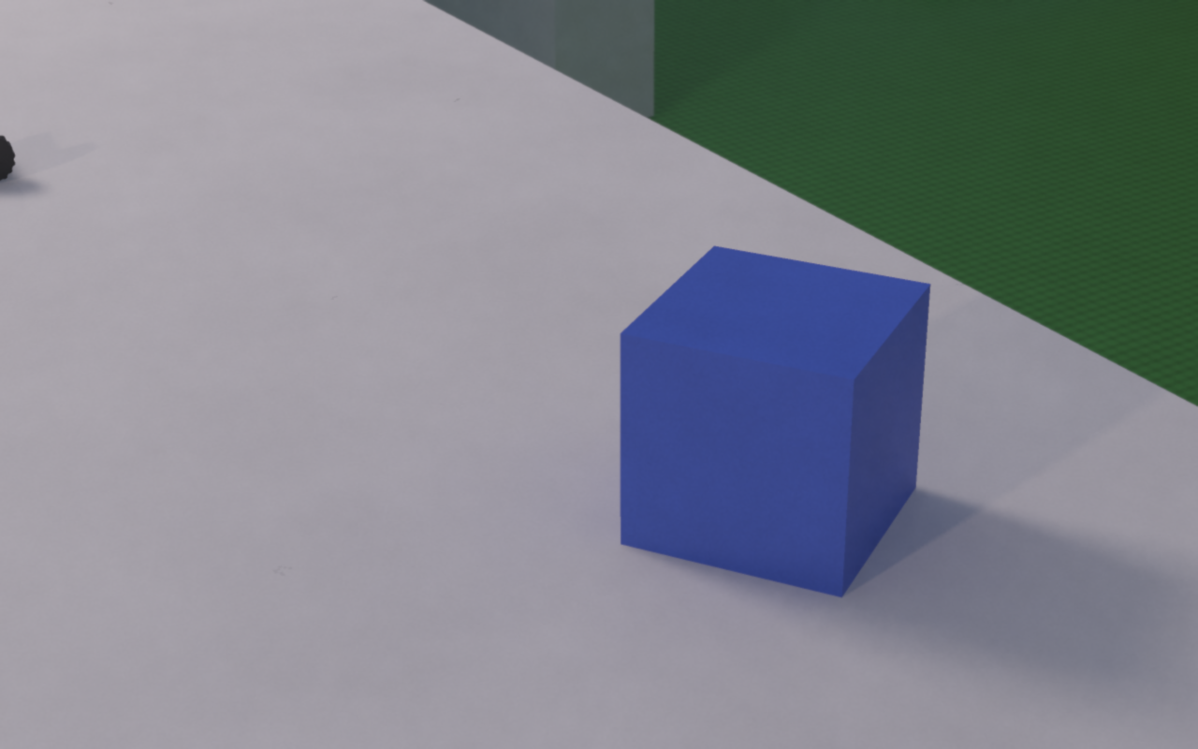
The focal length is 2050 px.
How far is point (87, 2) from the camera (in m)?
0.73
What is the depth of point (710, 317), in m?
0.38
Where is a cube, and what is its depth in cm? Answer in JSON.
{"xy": [772, 417], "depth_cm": 37.0}
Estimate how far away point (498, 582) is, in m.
0.39
